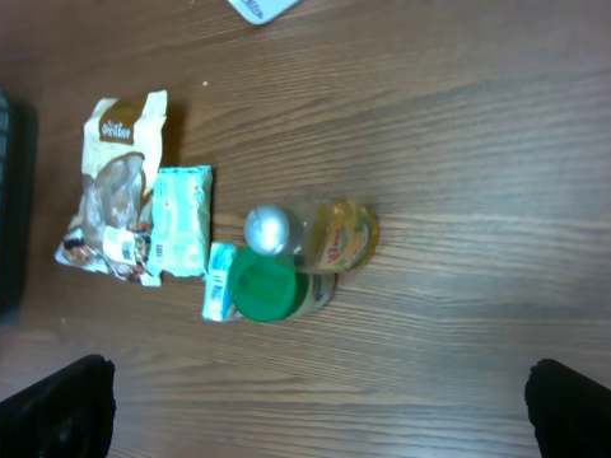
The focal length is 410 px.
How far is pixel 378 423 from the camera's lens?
14.78 inches

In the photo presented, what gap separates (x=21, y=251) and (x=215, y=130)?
0.367m

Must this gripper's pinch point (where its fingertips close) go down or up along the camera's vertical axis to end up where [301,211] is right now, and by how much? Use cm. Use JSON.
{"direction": "up", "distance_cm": 4.6}

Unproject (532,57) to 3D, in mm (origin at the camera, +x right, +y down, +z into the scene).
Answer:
(191, -144, 333)

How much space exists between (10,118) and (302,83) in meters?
0.430

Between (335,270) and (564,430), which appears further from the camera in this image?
(335,270)

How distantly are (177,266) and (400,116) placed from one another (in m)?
0.285

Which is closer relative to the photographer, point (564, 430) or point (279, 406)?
point (564, 430)

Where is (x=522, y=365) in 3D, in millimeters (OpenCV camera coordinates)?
(177, 111, 324)

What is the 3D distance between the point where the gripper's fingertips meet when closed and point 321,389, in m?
0.332

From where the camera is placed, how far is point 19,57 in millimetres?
660

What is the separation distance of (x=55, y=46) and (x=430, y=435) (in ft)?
2.320

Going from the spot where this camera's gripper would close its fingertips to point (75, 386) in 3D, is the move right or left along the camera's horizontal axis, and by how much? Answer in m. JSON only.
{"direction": "left", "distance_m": 0.051}

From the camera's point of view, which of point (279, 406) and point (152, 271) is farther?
point (152, 271)

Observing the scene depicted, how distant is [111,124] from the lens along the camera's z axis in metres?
0.505

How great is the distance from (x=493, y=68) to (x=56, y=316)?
61.6cm

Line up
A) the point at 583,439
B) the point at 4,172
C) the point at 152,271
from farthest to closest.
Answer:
the point at 4,172
the point at 152,271
the point at 583,439

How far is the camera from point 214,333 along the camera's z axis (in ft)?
1.523

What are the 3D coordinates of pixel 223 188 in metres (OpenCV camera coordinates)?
(-0.091, -0.045, 0.469)

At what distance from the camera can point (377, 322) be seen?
1.251 ft

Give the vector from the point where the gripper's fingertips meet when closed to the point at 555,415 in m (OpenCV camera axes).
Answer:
(0.045, 0.004, -0.014)

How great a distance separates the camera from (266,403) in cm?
43.0

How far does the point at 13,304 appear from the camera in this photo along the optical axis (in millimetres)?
614

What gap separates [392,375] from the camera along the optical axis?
14.66 inches

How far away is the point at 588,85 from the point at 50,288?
0.675m

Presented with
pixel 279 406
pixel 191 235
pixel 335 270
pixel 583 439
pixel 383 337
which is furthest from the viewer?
pixel 191 235

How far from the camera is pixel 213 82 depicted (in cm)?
48.5
